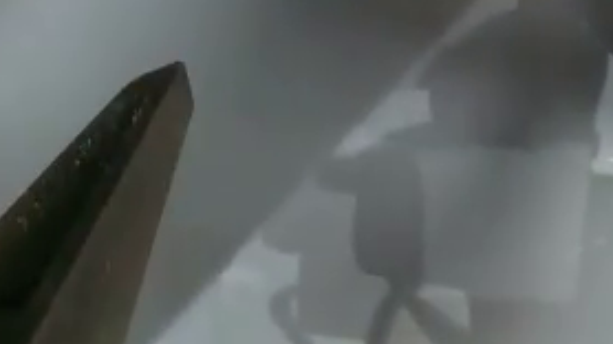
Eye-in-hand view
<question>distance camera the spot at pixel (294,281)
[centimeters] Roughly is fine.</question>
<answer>Around 22 cm</answer>
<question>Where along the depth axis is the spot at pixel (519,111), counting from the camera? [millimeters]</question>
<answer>Around 199 mm</answer>
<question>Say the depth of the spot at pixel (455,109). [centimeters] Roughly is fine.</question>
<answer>Around 21 cm</answer>
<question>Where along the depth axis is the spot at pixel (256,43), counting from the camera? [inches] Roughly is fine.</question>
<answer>Around 9 in</answer>
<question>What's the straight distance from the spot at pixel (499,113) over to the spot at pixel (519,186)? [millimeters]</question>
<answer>Around 22 mm</answer>
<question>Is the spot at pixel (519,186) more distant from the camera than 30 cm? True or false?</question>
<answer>False</answer>
